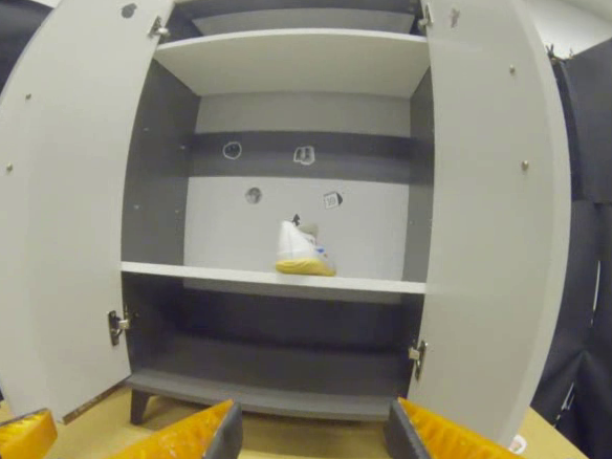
the spot at x=577, y=243 vs the open shoe cabinet near x=278, y=282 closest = the open shoe cabinet near x=278, y=282
the spot at x=178, y=149 z-depth = 67.3 cm
sensor-to-spot at x=344, y=165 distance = 71.2 cm
the spot at x=511, y=208 camera range = 22.3 cm
the spot at x=392, y=349 depth estimate = 64.2 cm
depth at the spot at x=239, y=41 = 49.5 cm
the spot at x=468, y=53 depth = 29.2 cm
